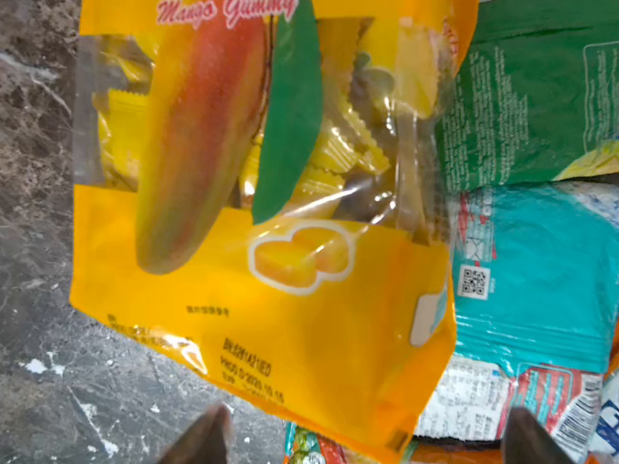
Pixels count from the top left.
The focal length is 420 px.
If the gripper's shell got scuffed by the green packet at [573, 74], which side, right or left in the camera's view, would the scuff most likely be on?
Right.
If the gripper moved left, as seen from its wrist camera, would that carry it toward the green packet at [573, 74]?
No.
If the yellow mango gummy packet at [279, 15] were moved to exactly where the green packet at [573, 74] is, would it look smaller in the photo?
Yes.
